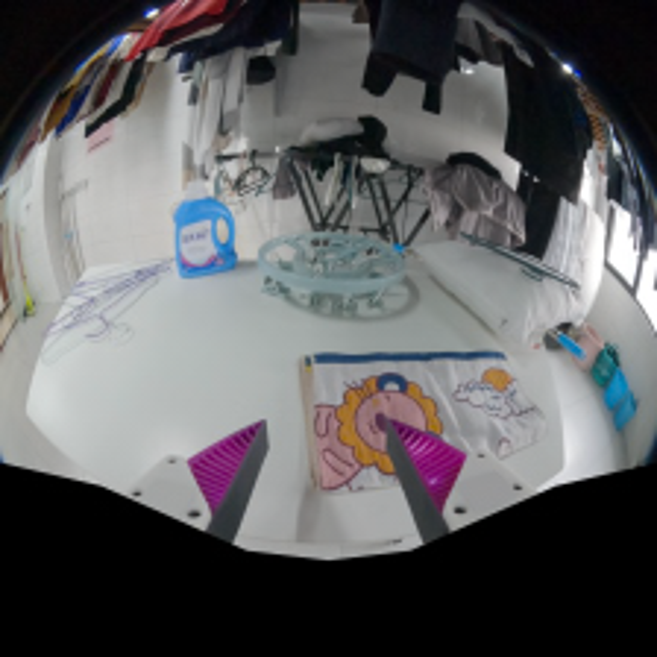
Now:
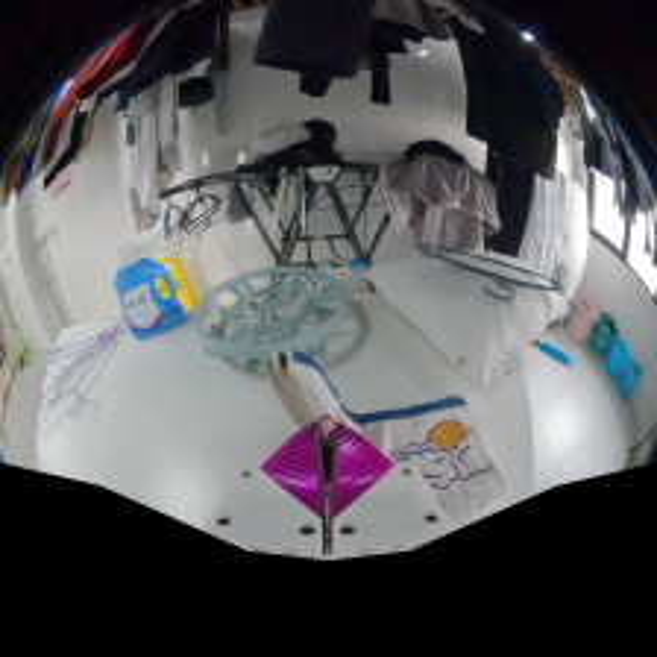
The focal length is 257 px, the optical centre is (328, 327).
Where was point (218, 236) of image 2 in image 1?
[256, 212]
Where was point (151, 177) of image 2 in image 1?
[210, 138]
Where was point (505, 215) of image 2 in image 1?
[531, 231]
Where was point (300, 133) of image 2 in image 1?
[354, 126]
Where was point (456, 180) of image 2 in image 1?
[491, 191]
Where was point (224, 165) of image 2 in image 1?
[274, 145]
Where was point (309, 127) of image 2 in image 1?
[363, 122]
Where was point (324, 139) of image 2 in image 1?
[375, 135]
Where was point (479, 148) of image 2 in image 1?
[513, 167]
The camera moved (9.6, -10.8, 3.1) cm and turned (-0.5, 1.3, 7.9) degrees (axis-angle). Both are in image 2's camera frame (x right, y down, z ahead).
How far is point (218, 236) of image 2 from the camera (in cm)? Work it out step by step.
In image 1: (256, 212)
Lens distortion: too large to triangulate
Depth ~ 151.6 cm
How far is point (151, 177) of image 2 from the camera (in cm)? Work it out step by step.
In image 1: (210, 138)
Lens distortion: too large to triangulate
Depth ~ 65.5 cm
